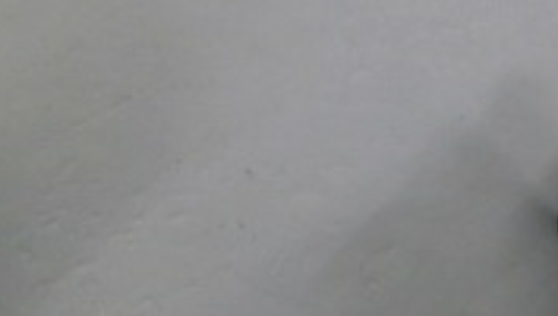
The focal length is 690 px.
1. I need the actual distance from the spot at pixel (219, 1) to the spot at pixel (342, 238), not the on-screen one. Reply in plain English.
About 4.3 cm apart.
2. What's the distance from my viewpoint to the spot at pixel (178, 232)? Reply in plain English.
Roughly 9.5 cm from the viewpoint.
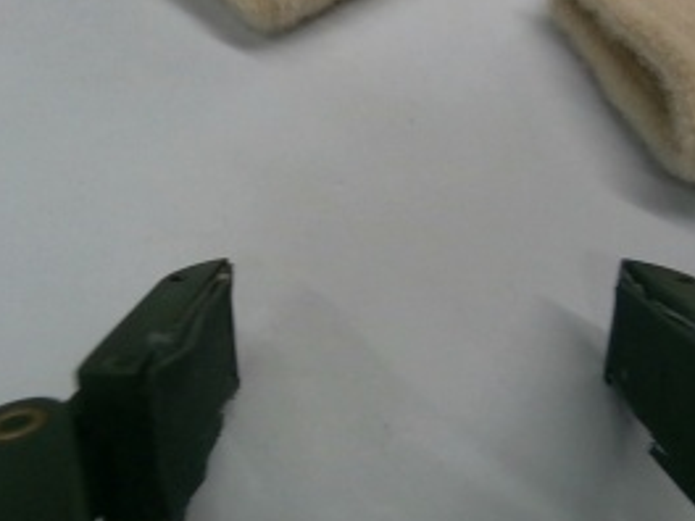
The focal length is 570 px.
3. I need the actual distance from the spot at pixel (109, 301) to the spot at pixel (659, 240), not the on-screen one. Reply in plain English.
About 11.5 cm apart.
4. What's the distance from my viewpoint to the spot at pixel (177, 156)? Reply in plain English.
Roughly 13.5 cm from the viewpoint.
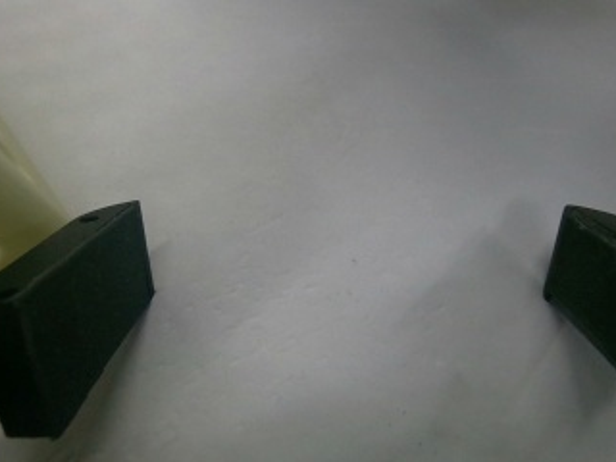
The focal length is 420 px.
5. I need the actual distance from the spot at pixel (133, 72) to the spot at pixel (586, 262), not the on-screen one. Reply in plain English.
About 12.4 cm apart.
6. What's the distance from my viewpoint to the spot at pixel (29, 156)? Reply in plain English.
Roughly 11.2 cm from the viewpoint.
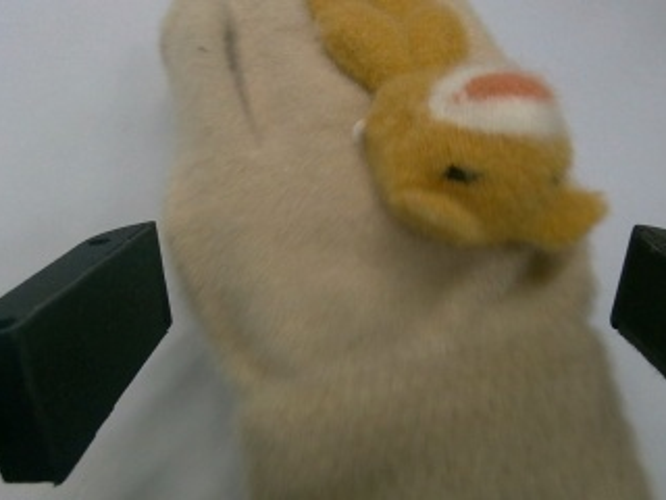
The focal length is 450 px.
7. I need the actual distance from the spot at pixel (169, 19) to the spot at pixel (619, 165), not the on-screen one. Reply in plain English.
About 15.8 cm apart.
8. What's the distance from my viewpoint to the spot at pixel (88, 130)? Reply in plain English.
Roughly 14.3 cm from the viewpoint.
